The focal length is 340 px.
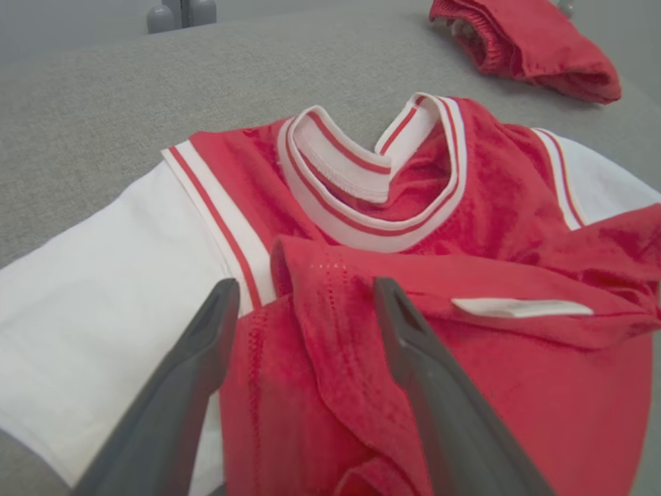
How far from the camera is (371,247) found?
164 millimetres

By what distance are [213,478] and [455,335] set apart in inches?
4.02

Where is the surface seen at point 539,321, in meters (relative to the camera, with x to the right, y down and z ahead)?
(0.083, 0.029, 0.135)

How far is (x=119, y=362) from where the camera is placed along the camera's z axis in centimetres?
12.1

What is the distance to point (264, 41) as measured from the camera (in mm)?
266

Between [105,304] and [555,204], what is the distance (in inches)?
9.12

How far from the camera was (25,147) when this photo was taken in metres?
0.162

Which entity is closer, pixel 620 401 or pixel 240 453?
pixel 240 453

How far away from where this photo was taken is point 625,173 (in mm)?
228

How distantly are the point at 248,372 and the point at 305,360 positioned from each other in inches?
0.78

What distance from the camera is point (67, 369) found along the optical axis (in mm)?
116

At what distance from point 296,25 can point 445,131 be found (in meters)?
0.183

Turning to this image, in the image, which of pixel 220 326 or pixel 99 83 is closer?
pixel 220 326

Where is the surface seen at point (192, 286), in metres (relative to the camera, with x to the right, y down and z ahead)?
(-0.058, 0.016, 0.140)

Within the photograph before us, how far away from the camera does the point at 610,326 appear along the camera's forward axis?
14.5 cm

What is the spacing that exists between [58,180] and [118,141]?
0.119ft

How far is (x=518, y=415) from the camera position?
12.0 centimetres

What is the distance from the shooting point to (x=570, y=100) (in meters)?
0.337

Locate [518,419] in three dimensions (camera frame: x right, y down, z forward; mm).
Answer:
(68, 62, 120)

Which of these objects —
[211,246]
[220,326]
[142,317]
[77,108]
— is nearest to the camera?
[220,326]

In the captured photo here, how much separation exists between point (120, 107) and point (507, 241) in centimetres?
22.8

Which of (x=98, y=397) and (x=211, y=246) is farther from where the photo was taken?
(x=211, y=246)

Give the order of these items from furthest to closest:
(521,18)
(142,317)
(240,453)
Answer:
(521,18), (142,317), (240,453)
